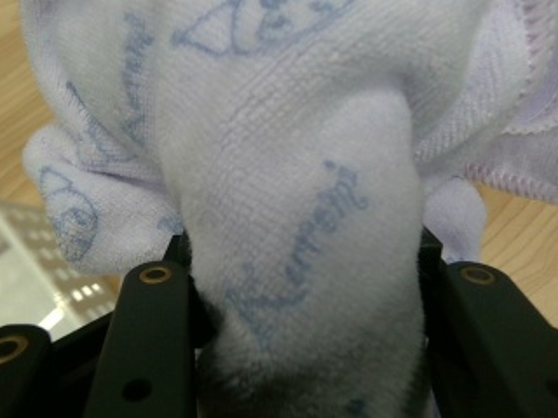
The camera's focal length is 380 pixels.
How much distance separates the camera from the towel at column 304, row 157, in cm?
5.9 centimetres.
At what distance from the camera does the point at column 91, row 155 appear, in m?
0.094 metres.
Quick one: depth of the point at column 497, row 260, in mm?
276 millimetres.
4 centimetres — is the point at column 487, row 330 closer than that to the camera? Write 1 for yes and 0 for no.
0
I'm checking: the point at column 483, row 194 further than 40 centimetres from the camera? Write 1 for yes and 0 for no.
0
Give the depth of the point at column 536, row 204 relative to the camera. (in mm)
280 millimetres.
